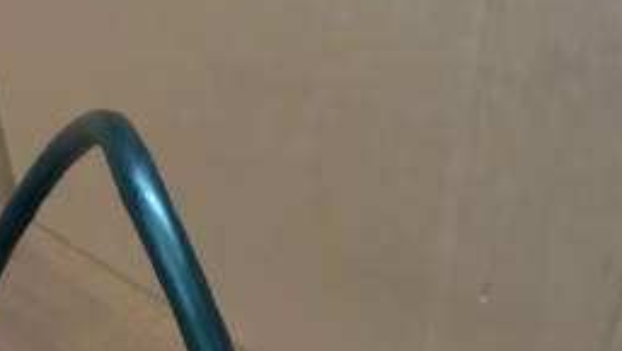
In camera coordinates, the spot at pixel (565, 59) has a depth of 496 mm.
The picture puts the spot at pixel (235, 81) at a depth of 706 mm.
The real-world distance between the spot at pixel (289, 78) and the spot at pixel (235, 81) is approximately 67 mm.
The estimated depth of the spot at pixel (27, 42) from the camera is 920 mm.
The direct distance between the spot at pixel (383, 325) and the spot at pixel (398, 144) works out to 193 mm.
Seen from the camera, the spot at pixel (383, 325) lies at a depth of 720 mm.
